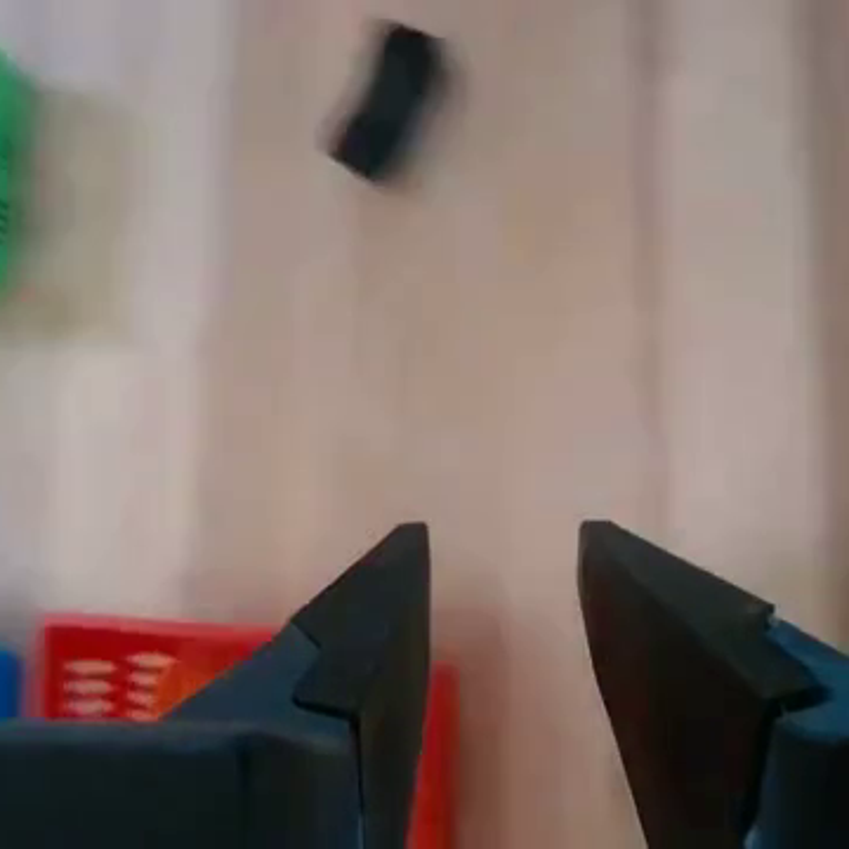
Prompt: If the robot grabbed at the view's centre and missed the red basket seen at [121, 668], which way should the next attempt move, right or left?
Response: left

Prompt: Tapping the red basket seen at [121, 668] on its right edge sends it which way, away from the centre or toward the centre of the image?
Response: away from the centre

